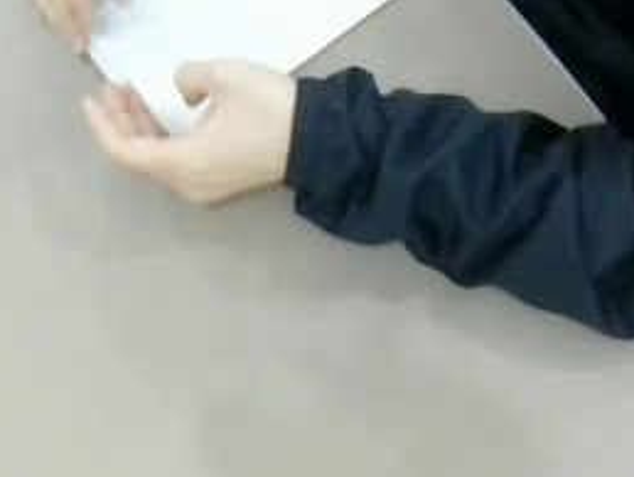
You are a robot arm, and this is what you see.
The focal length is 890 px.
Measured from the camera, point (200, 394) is 20 in away.
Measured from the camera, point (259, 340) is 21 in away.
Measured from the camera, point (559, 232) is 18 in away.
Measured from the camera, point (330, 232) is 19 in away.
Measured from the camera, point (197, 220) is 21 in away.
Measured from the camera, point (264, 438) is 20 in away.
